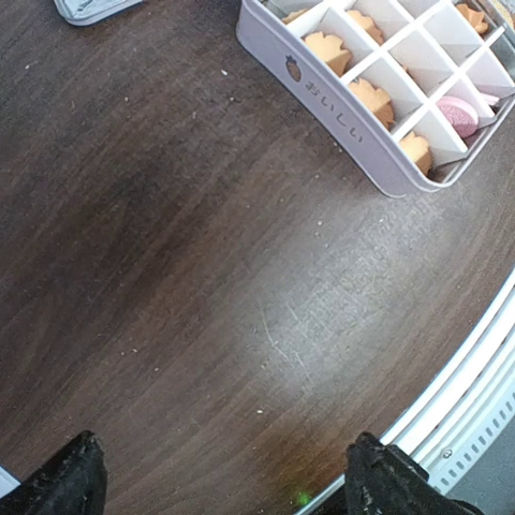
### How far are the gripper fingertips from the pink cookie at (456, 109)?
(a) 127 mm
(b) 64 mm
(c) 33 mm
(d) 250 mm
(d)

### How far is the golden cookie at (325, 47) from the end of the gripper fingers?
(a) 236 mm
(b) 130 mm
(a)

